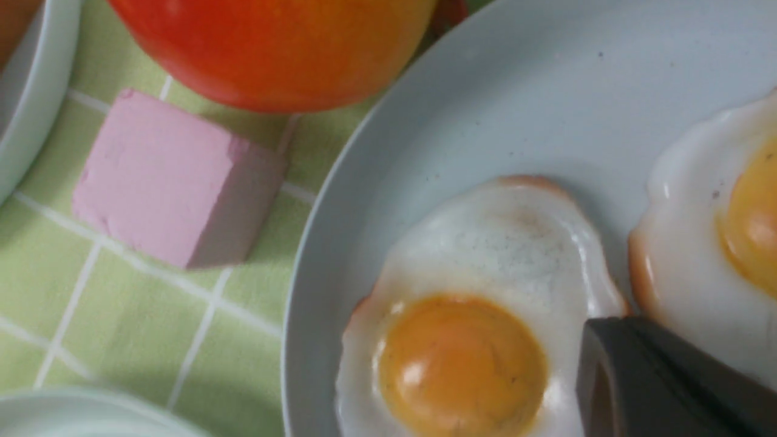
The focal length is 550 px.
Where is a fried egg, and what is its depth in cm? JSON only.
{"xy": [479, 303], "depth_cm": 13.1}
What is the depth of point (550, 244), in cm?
12.7
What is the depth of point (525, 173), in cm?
13.5
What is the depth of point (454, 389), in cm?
12.5
